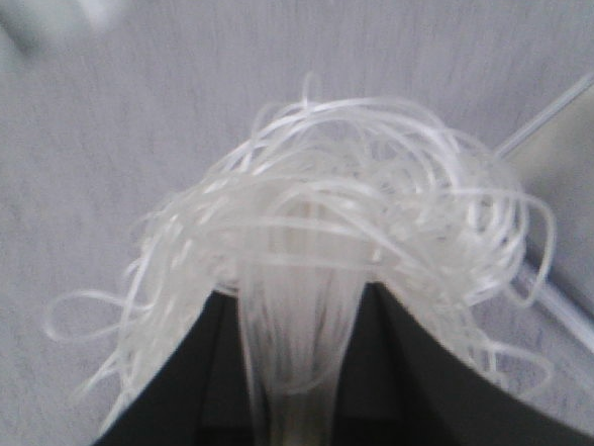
Depth-wise, which is further back, the surface at (226, 14) or the surface at (451, 237)? Answer: surface at (226, 14)
Please report the distance between the lens and the surface at (518, 68). In mm, please. Digits only. Answer: 370
When you look at this photo, can you tell me which of the two, the surface at (42, 136) or the surface at (532, 168), is positioned farther away from the camera that took it? Answer: surface at (42, 136)
Kindly provide the distance between the surface at (451, 237) and the surface at (42, 136). In mm, please. Digits only. Answer: 313
Depth of the surface at (568, 55) from the viewer, in mm? Digits only. Answer: 371
Where along the depth axis is the surface at (530, 18), counting from the camera, in mm? Digits only. Answer: 390
